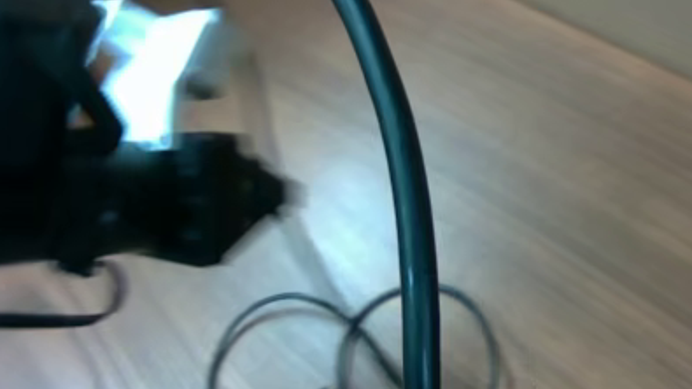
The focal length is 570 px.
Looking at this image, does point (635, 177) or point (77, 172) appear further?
point (635, 177)

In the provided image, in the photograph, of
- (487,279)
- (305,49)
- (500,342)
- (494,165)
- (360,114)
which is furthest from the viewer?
(305,49)

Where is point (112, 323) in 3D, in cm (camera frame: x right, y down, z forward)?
(-23.3, 13.1, 60.5)

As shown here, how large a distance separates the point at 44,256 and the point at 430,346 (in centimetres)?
20.9

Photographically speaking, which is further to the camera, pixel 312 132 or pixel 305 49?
pixel 305 49

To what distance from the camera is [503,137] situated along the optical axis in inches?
22.79

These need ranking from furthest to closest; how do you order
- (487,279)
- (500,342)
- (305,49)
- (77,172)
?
(305,49) > (487,279) > (500,342) > (77,172)

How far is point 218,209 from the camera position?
0.283 m

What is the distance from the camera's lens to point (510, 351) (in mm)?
471

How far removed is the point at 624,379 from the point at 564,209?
0.536ft

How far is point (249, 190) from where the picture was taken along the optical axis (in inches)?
13.28

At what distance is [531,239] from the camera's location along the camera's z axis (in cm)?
51.5

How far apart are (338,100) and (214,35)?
366mm

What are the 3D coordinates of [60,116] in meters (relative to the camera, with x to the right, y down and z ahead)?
(-0.104, -0.028, 0.224)

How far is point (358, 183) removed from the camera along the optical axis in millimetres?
604

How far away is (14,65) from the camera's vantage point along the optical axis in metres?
0.200

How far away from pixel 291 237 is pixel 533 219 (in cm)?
24.4

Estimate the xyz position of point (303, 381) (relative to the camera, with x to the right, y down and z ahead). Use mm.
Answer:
(-36, 168, 514)

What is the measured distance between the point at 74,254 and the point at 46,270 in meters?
0.461

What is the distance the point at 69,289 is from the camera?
643 millimetres

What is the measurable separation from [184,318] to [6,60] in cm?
42.3

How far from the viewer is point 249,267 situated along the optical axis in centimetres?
59.0

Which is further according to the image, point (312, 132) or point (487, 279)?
point (312, 132)
